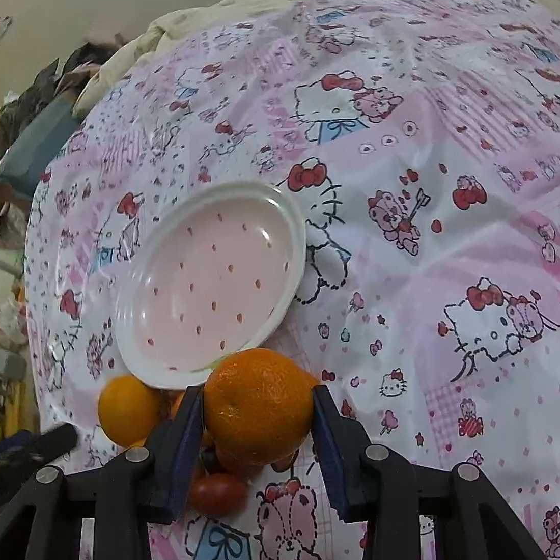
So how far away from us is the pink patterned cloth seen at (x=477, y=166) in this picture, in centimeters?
Somewhere near 17.4 centimeters.
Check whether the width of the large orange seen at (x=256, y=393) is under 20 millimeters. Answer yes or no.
no
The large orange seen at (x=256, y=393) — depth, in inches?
The camera is 4.0 inches from the large orange seen at (x=256, y=393).
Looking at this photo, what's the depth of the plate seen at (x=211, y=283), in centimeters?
About 28.1 centimeters.
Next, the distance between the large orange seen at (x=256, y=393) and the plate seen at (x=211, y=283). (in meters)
I get 0.192 meters.
